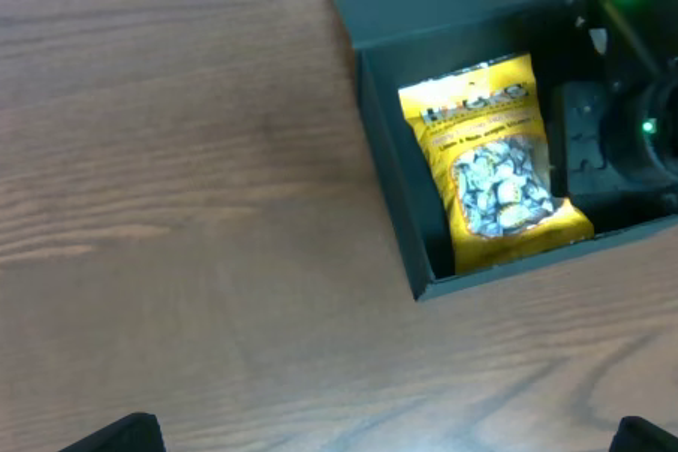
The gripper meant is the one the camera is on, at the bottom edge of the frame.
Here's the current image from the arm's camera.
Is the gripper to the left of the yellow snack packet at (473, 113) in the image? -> Yes.
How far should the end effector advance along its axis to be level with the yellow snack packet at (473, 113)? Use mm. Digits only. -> 336
